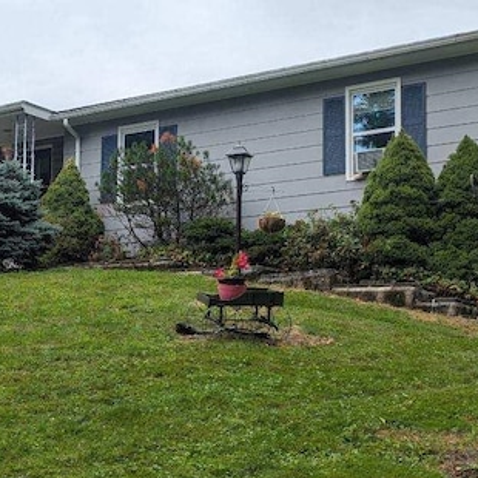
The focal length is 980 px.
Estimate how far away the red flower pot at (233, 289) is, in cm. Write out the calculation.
Edges: (216, 288), (246, 288)
Actual span ≈ 28.7 cm
Span in pixels = 246 - 216 = 30 px
Distance from the camera = focal length · actual span / span in pixels = 980 · 28.7 / 30 = 937.5 cm
